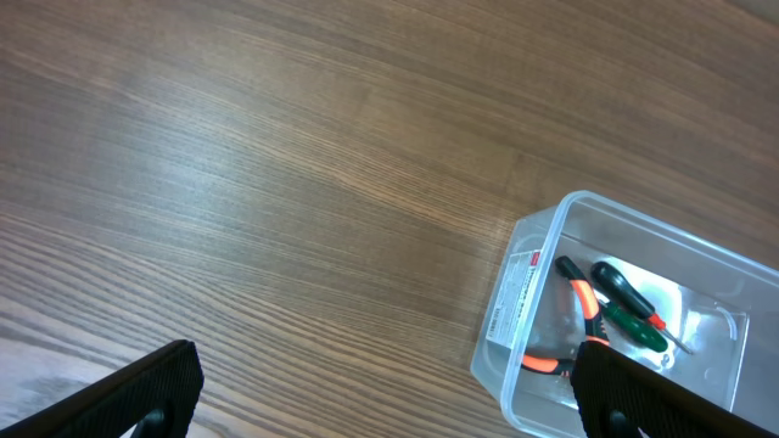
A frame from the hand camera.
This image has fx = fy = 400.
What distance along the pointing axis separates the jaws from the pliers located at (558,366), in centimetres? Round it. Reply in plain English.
The approach-axis offset between the TCP and the pliers located at (558,366) is 20 cm.
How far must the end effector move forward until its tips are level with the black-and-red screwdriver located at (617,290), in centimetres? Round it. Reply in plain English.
The fingertips would draw level with the black-and-red screwdriver located at (617,290) after a forward move of 24 cm.
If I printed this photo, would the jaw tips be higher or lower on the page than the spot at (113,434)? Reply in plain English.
The jaw tips are higher in the photo.
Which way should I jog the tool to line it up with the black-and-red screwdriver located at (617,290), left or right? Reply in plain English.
Horizontally, the black-and-red screwdriver located at (617,290) is offset from the gripper to the right.
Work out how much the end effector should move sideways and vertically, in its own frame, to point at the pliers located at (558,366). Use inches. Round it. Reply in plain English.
The in-plane displacement from the gripper axis to the pliers located at (558,366) amounts to 6 in to the right and 8 in down.
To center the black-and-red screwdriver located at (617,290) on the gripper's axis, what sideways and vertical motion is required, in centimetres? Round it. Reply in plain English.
The sideways and vertical offset from the gripper's axis to the black-and-red screwdriver located at (617,290) is 22 cm to the right and 16 cm down.
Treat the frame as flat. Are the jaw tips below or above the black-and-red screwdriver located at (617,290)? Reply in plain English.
The jaw tips appear below the black-and-red screwdriver located at (617,290) in the frame.
